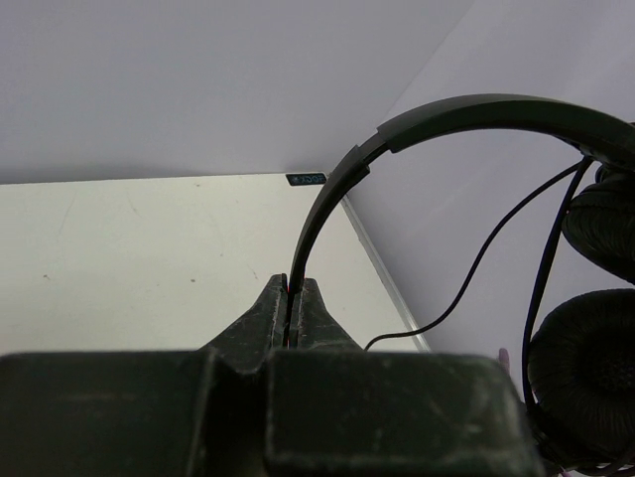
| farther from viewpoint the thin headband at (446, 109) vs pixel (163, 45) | Pixel (163, 45) |
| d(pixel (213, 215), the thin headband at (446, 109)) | 67.0 centimeters |
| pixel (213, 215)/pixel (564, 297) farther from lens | Pixel (213, 215) |
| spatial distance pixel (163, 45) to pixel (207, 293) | 37.3 centimeters |
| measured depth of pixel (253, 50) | 57.6 centimeters |
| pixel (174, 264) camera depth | 64.7 centimeters |
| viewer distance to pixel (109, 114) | 57.1 centimeters |
